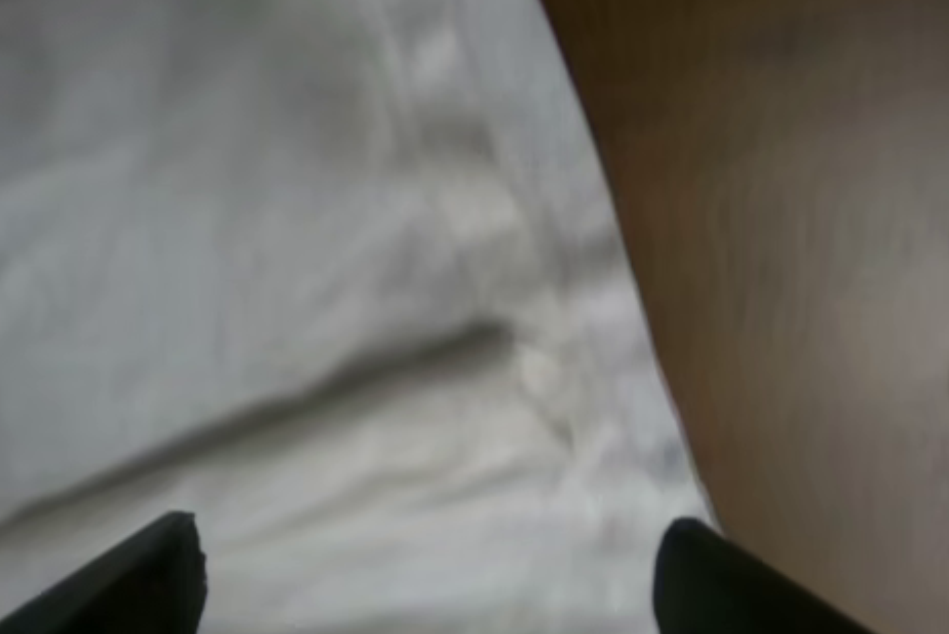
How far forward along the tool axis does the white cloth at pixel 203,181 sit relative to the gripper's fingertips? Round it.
10 centimetres
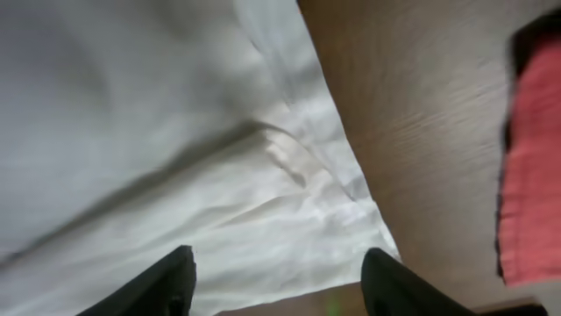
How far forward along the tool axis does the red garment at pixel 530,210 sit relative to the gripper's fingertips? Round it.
7 centimetres
